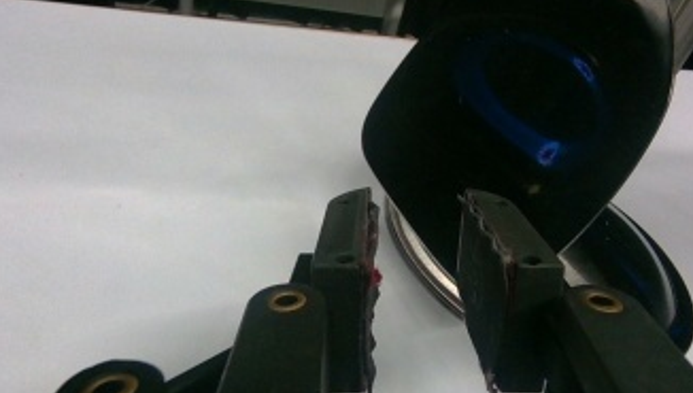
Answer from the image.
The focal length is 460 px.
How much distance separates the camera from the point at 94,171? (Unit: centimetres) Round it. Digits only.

19

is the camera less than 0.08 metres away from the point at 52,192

no

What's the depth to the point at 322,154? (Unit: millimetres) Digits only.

232

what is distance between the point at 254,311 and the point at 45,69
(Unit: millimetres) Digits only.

228

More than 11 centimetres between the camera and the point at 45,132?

yes

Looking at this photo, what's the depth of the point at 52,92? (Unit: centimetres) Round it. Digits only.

22

